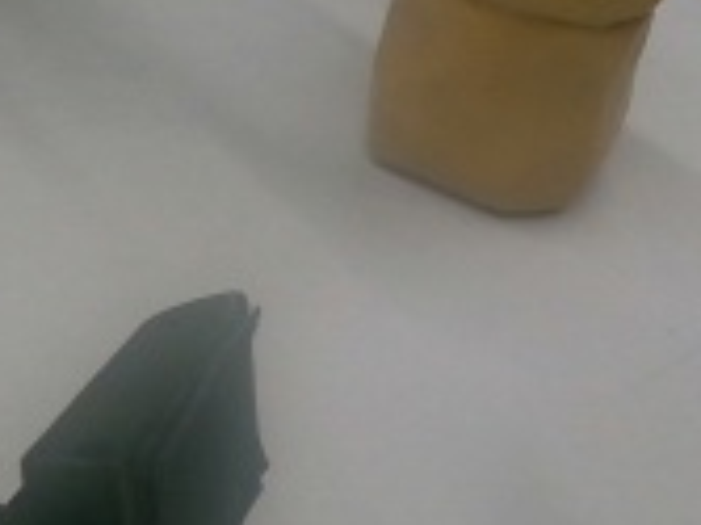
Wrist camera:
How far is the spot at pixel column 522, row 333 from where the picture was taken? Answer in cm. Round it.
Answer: 21 cm
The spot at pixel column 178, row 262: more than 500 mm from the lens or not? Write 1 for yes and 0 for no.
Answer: 0
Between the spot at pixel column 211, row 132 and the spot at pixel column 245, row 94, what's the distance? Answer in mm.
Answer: 26 mm
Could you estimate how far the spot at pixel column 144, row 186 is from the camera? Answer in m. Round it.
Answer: 0.24 m
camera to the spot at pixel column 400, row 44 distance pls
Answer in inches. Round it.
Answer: 10 in
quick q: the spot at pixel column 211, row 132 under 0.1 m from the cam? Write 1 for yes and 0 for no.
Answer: 0
